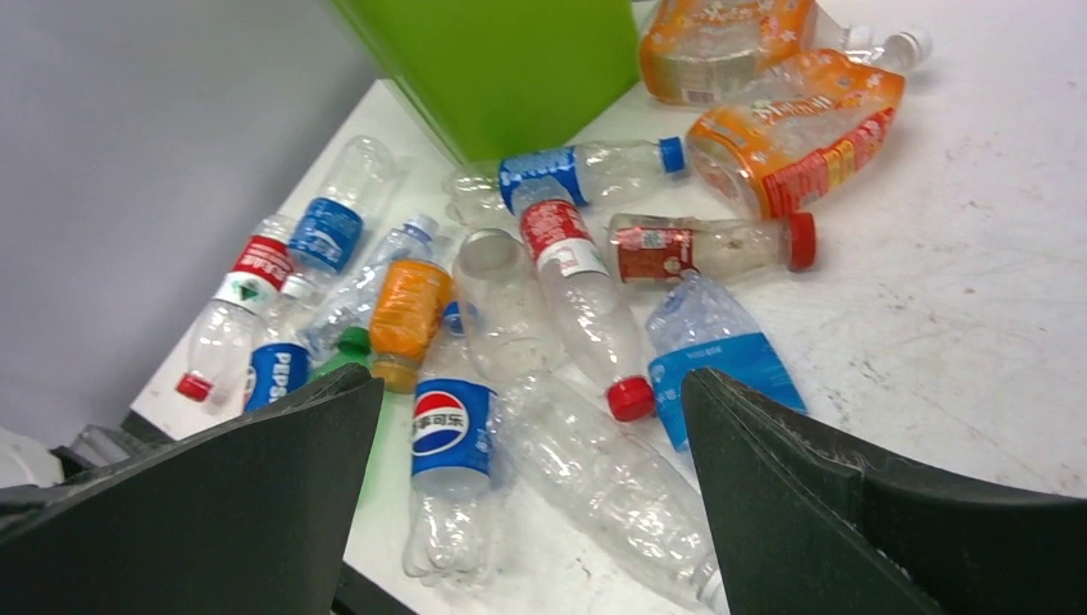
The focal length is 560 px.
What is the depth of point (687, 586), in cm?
33.3
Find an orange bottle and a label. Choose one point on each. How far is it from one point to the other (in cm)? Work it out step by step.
Orange bottle: at (417, 291), depth ≈ 49.8 cm
Label: at (450, 438), depth ≈ 40.0 cm
Gap in the image plane ≈ 11.8 cm
Depth gap = 49.8 - 40.0 = 9.8 cm
Straight-line distance = sqrt(gap in the image plane^2 + depth gap^2) = sqrt(11.8^2 + 9.8^2) = 15.3 cm
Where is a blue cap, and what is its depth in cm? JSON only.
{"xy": [673, 159], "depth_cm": 48.8}
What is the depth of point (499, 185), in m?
0.528
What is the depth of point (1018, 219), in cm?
37.0
